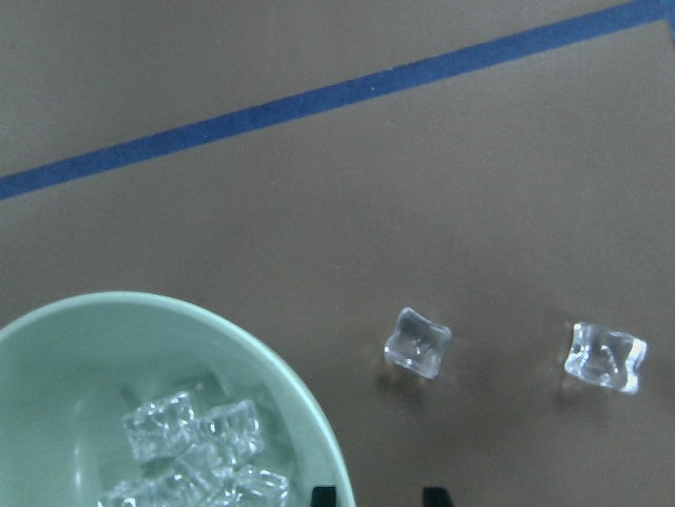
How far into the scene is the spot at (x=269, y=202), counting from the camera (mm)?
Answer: 193
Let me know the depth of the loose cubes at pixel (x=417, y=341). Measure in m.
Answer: 0.178
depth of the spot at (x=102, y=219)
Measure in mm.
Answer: 203
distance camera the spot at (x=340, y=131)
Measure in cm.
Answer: 19.2
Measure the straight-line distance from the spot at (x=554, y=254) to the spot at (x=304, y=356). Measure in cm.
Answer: 9.8
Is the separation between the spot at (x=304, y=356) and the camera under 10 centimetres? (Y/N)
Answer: N
